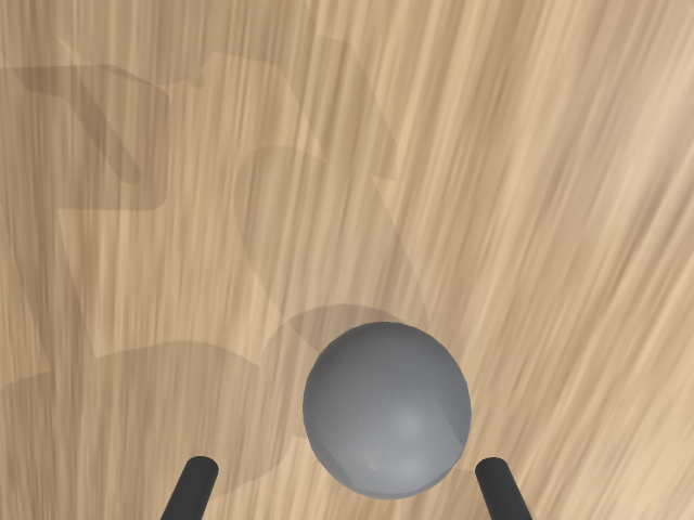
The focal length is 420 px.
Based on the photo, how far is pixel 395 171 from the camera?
150 mm

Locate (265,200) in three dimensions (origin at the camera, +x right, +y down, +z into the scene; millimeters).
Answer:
(-32, -23, 163)

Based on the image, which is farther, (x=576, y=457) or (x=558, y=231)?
(x=576, y=457)

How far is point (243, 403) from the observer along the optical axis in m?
0.19

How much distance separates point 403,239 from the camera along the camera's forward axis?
15.7 cm

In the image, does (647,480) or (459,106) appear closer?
(459,106)

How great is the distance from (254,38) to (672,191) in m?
0.15

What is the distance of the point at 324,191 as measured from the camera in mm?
157

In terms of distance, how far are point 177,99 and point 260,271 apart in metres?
0.07

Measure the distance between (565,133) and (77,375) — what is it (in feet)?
0.78

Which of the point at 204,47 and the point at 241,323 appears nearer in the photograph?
the point at 204,47

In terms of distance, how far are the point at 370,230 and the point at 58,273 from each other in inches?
5.73

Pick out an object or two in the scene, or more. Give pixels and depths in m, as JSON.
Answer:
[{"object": "ball", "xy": [386, 411], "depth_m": 0.118}]

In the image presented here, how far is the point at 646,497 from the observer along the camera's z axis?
6.57 inches

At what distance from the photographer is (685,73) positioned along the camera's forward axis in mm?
126

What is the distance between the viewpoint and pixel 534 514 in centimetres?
17.9

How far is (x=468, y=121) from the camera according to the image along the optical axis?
14.1 cm

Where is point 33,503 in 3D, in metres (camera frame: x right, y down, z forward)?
(-0.180, 0.140, 0.243)
